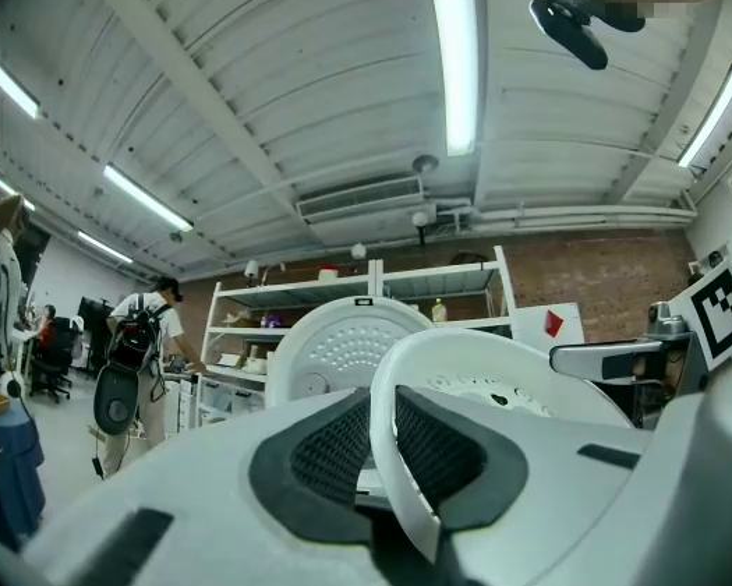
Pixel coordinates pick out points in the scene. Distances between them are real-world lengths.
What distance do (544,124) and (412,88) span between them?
1.16 metres

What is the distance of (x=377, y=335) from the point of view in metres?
0.29

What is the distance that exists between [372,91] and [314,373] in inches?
68.36

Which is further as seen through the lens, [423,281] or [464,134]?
[423,281]

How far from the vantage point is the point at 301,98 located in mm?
1163

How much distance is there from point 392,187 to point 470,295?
1277 mm

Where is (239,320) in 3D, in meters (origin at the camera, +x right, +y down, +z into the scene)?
(-1.366, 0.301, 2.095)

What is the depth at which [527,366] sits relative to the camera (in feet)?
0.49

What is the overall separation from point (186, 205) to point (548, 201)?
4520mm

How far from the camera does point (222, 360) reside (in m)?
2.16

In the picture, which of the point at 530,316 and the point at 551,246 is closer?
the point at 530,316

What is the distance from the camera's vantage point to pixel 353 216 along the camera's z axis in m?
2.03

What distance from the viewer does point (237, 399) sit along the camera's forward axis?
5.339ft

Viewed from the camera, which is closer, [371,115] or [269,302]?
[371,115]

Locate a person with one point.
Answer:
(172, 322)

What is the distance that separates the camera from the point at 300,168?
5.877ft

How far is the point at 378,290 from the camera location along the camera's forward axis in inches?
62.99

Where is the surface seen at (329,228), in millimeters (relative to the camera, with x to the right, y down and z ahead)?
(-392, -692, 2182)
